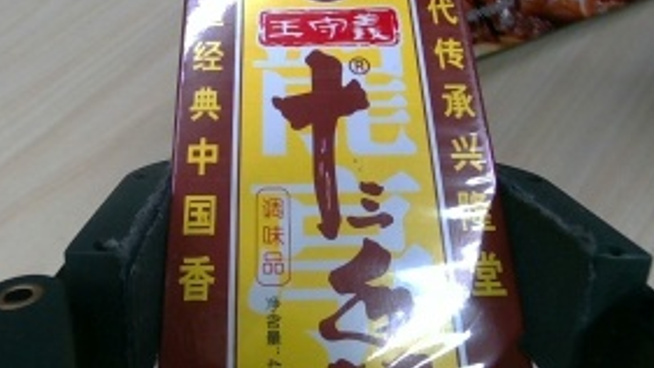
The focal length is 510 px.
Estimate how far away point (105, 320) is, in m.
0.064
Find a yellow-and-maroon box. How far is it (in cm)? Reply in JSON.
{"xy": [343, 303], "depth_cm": 7.4}
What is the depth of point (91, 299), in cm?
6.4
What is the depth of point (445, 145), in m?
0.084
